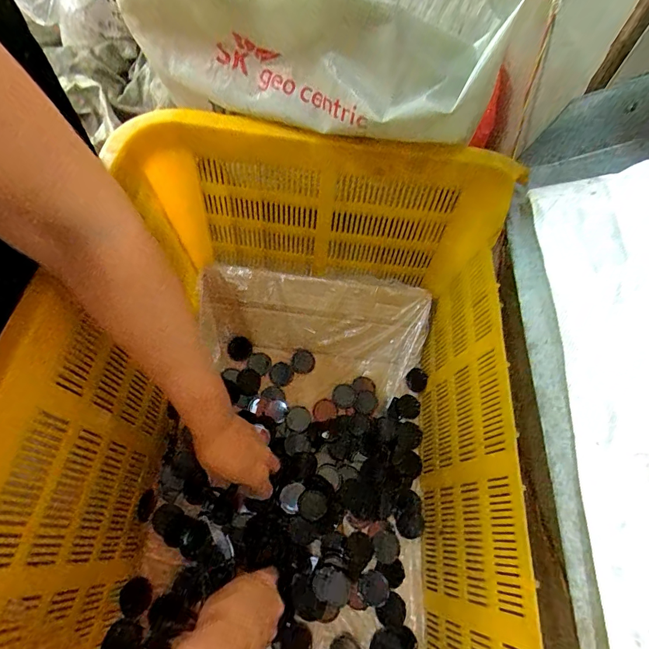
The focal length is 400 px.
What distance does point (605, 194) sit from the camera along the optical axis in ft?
1.251

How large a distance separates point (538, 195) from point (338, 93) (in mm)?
227

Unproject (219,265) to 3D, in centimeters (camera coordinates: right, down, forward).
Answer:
(-14.6, -8.1, 54.9)

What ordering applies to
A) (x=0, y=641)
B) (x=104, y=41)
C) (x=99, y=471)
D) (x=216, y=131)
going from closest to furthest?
(x=0, y=641) → (x=99, y=471) → (x=216, y=131) → (x=104, y=41)

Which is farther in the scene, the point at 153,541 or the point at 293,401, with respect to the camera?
the point at 293,401

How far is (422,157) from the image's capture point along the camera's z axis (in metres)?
0.415

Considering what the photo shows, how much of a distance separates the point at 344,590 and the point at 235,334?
34.5cm

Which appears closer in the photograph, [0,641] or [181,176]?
[0,641]

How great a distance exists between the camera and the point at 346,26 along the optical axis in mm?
343

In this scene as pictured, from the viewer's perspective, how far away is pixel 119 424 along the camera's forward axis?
1.310 ft

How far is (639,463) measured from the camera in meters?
0.292

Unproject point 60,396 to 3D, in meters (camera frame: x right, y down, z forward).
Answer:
(-0.216, 0.059, 0.324)

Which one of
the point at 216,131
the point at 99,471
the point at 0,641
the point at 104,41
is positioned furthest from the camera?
the point at 104,41

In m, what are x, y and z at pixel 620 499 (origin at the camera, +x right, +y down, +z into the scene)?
(0.215, 0.127, 0.287)

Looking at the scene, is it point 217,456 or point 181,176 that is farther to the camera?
point 181,176

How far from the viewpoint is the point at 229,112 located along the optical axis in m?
0.422

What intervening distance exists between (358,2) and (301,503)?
510mm

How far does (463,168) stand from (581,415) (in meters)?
0.267

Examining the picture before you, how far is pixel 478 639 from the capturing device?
1.156 feet

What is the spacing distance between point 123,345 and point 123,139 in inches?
8.94

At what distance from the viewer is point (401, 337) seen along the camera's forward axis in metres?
0.570

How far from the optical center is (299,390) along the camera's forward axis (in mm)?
560

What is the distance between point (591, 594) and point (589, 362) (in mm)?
167
